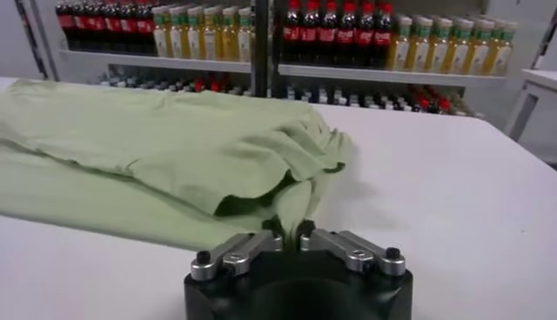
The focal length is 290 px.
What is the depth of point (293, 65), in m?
1.163
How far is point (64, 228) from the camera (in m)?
0.240
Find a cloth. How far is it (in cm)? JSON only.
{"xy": [235, 156], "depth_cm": 28.8}
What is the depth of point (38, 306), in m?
0.179
